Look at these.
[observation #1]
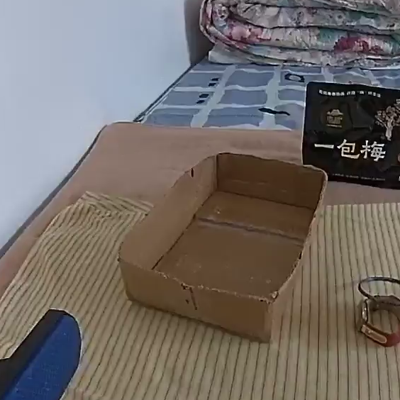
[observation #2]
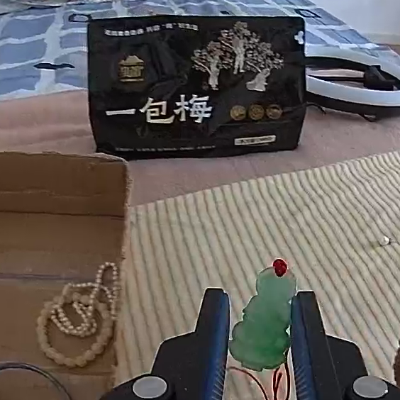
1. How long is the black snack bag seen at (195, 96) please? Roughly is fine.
235 millimetres
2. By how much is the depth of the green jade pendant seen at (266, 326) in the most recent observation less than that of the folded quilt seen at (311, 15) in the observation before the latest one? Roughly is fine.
1193 millimetres
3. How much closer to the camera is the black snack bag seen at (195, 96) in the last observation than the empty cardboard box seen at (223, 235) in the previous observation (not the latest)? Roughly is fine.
91 millimetres
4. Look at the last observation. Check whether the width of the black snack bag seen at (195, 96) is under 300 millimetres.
yes
